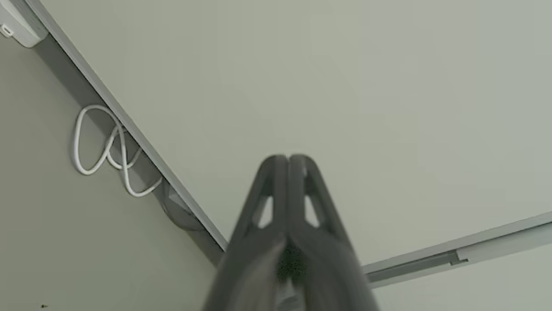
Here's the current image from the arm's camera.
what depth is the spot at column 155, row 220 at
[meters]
0.901 m

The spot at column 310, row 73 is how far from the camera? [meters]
0.720 m

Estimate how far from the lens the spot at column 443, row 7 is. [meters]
0.637 m

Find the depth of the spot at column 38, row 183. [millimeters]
690 mm

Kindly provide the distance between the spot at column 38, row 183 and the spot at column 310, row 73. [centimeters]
44.6 cm

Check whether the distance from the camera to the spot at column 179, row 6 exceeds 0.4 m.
yes

